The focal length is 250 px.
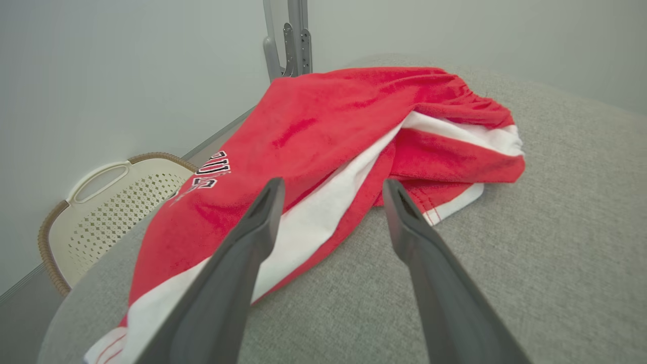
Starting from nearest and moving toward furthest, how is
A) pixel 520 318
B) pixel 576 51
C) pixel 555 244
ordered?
1. pixel 520 318
2. pixel 555 244
3. pixel 576 51

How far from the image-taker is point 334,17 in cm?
68.4

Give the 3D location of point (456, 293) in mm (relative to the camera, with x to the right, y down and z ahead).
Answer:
(32, 29, 59)

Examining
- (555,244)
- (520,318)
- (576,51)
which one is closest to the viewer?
(520,318)

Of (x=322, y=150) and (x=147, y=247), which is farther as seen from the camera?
(x=322, y=150)

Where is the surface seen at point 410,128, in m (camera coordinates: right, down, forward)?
(0.053, -0.027, 0.150)

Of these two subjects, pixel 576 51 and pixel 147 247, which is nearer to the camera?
pixel 147 247

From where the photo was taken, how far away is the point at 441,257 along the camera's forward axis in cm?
6.7

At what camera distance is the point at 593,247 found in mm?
137

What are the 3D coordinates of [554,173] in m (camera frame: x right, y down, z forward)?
(0.170, 0.000, 0.177)

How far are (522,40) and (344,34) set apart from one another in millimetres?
423

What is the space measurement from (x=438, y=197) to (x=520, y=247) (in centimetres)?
5.4

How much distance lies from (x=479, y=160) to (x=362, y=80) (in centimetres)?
12.1

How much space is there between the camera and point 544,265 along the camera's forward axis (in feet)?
0.433

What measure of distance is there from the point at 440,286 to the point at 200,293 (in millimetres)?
60

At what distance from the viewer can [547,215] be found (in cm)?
15.3

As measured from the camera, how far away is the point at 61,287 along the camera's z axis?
1.064ft

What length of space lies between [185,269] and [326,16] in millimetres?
760

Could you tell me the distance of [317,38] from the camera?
755 mm

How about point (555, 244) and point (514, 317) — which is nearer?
point (514, 317)

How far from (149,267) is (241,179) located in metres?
0.062

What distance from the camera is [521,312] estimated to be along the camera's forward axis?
0.118m

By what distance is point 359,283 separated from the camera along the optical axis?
0.431 feet
